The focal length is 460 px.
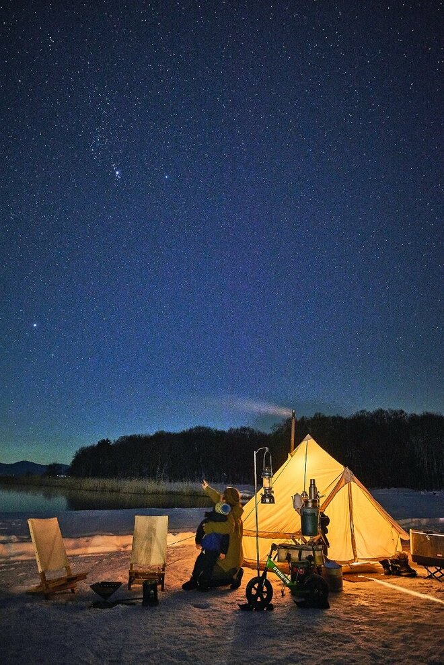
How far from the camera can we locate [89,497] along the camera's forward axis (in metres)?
29.7

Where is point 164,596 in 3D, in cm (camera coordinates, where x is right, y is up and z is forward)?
(-80, -366, 645)

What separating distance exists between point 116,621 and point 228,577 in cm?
219

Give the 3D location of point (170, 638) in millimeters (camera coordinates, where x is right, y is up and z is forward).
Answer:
(-522, -3098, 4707)

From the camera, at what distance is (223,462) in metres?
60.7

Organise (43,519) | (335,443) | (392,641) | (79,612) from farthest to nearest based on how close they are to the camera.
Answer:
(335,443) > (43,519) > (79,612) > (392,641)

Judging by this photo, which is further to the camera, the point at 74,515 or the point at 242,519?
the point at 74,515

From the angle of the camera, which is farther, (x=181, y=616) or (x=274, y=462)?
(x=274, y=462)

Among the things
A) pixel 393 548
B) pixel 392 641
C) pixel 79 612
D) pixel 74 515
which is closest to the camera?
pixel 392 641

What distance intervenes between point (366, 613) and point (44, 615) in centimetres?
385

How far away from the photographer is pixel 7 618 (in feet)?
17.2

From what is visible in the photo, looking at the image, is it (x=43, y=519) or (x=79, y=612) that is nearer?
(x=79, y=612)

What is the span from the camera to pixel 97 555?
9781 millimetres

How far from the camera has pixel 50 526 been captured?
672cm

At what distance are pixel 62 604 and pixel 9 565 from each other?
335 cm

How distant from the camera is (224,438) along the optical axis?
215 ft

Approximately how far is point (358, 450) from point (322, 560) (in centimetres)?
4244

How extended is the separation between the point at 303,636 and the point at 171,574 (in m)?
3.72

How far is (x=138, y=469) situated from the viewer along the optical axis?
66.0m

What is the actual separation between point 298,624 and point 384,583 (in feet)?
9.55

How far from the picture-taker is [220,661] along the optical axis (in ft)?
13.5

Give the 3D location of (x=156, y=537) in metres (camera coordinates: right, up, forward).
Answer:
(-1.01, -3.15, 7.15)

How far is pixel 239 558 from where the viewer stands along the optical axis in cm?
711
